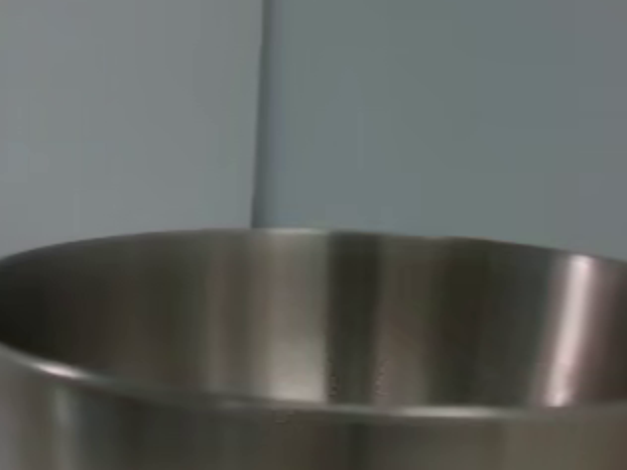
From the viewpoint of this photo, the spot at pixel (616,36) is 753 mm away.
Seen from the camera, of the spot at pixel (368,278) and the spot at pixel (441,465) the further one is the spot at pixel (368,278).
The estimated distance from the spot at pixel (350,292) to the spot at pixel (368,278) is 9 mm.
The depth of the spot at pixel (423,346) is 447 mm.
The distance between the camera and the spot at pixel (350,292) comes out to 458 mm.
